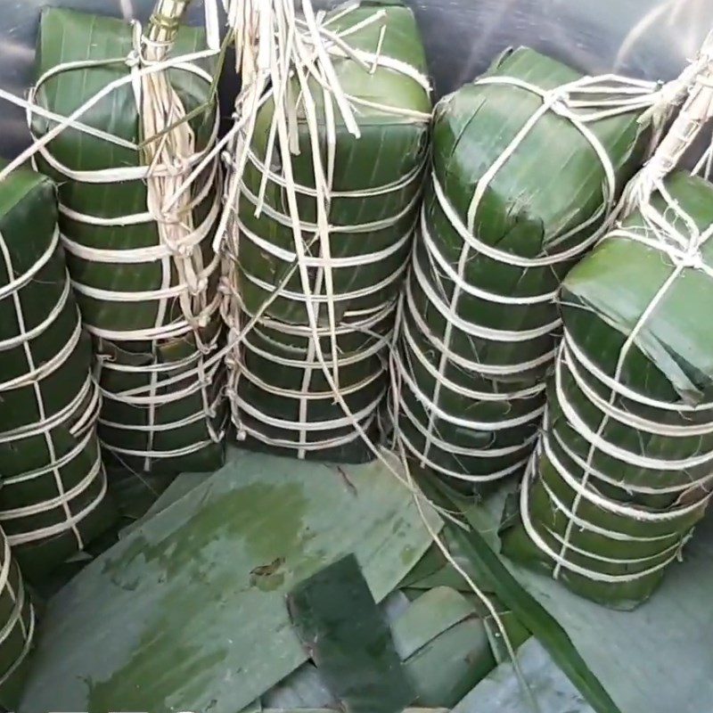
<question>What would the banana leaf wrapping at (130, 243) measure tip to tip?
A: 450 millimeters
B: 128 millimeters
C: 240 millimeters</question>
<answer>C</answer>
